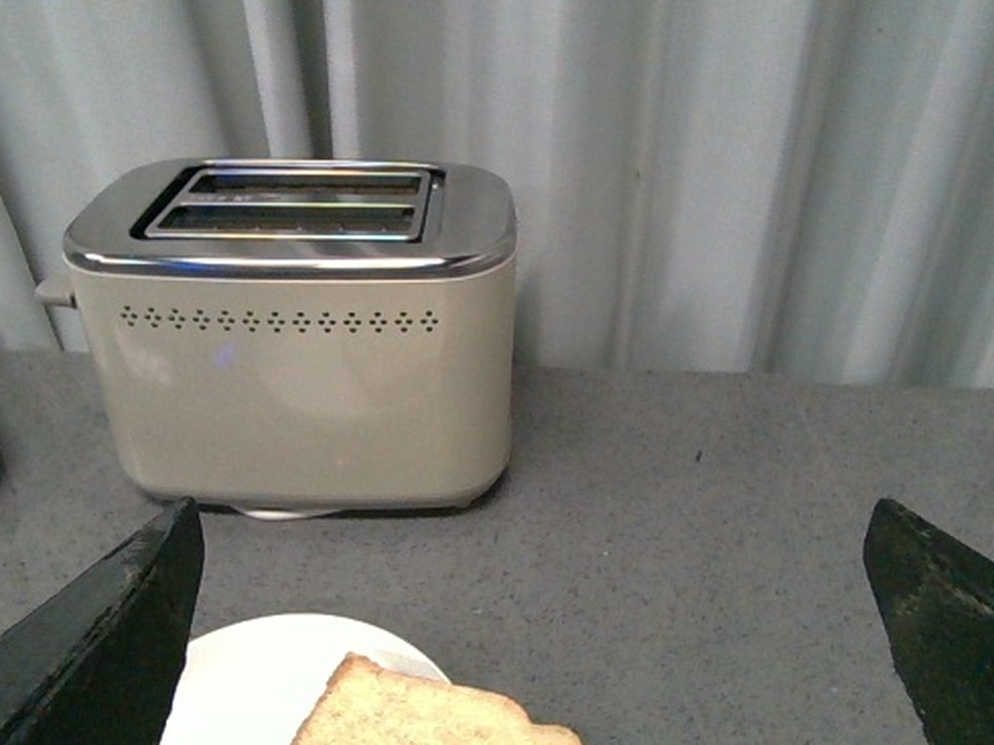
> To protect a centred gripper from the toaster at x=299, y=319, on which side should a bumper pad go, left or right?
left
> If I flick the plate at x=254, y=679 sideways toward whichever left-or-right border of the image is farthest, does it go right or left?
right
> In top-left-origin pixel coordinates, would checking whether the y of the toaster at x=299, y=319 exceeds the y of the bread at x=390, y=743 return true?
no
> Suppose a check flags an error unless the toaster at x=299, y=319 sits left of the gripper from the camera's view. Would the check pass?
yes
